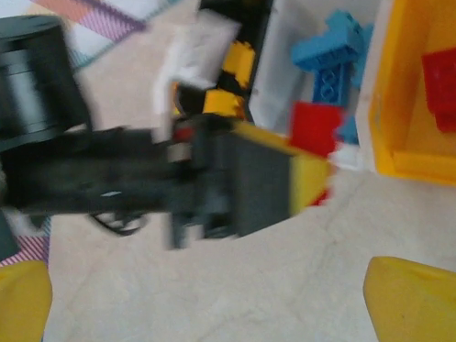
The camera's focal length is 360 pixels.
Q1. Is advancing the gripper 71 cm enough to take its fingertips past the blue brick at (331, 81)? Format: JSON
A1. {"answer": true}

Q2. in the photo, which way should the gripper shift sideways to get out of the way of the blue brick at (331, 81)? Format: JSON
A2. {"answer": "left"}

